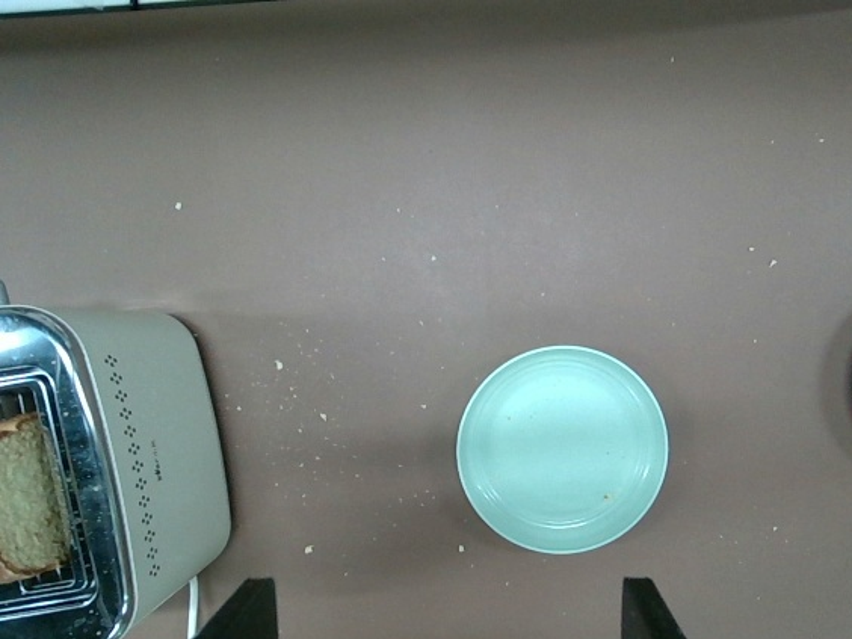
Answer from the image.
> How far is it from the fingertips to the toaster at 112,381? (in centimetres) Leave out the unit.
36.2
> the bread at 35,529 less than 20 cm from the end effector fingertips
no
